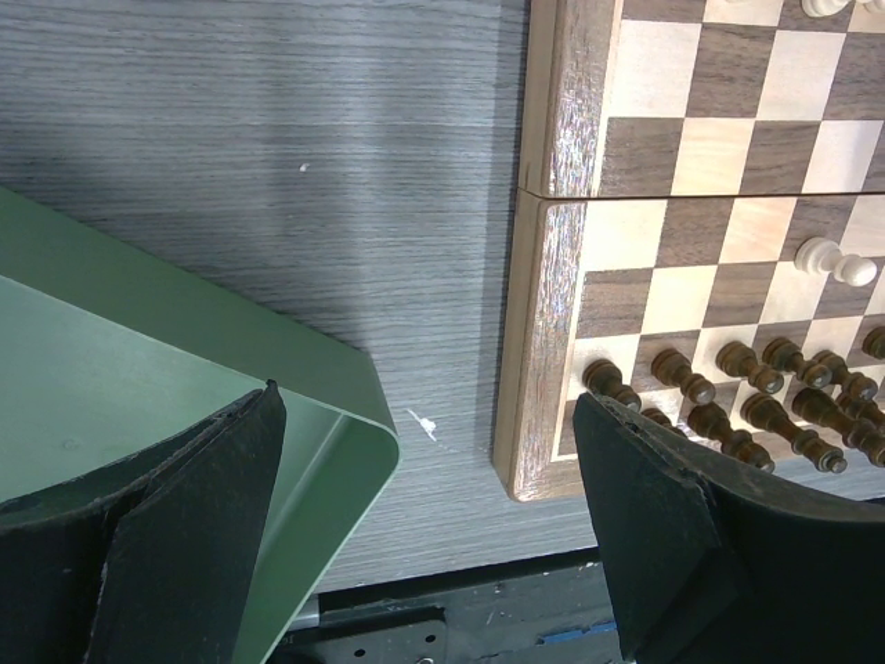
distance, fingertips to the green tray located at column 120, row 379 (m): 0.139
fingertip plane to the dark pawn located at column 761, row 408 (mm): 56
